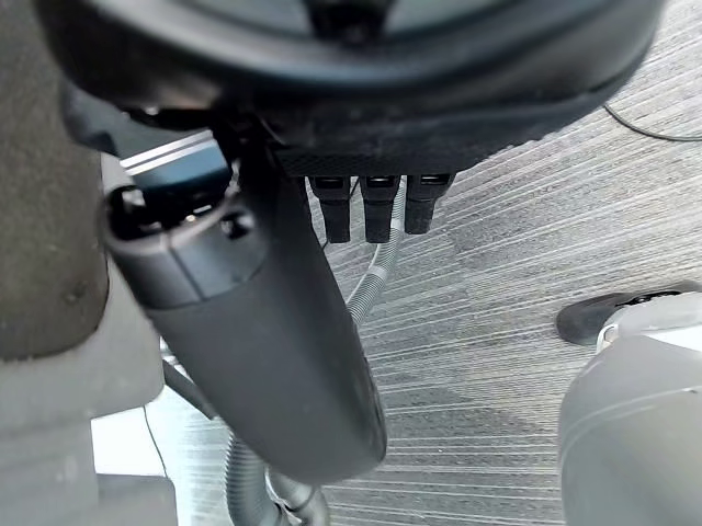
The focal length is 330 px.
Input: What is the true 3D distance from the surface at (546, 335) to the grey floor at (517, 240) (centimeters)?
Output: 16.8 cm.
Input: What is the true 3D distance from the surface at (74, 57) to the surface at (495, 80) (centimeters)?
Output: 5.7 cm.
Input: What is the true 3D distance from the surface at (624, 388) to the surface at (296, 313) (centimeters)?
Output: 20.1 cm.
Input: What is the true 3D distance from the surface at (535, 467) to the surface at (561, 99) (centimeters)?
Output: 68.5 cm.
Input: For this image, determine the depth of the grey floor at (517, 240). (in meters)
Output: 0.577 m.
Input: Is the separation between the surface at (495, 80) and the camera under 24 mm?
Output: No.
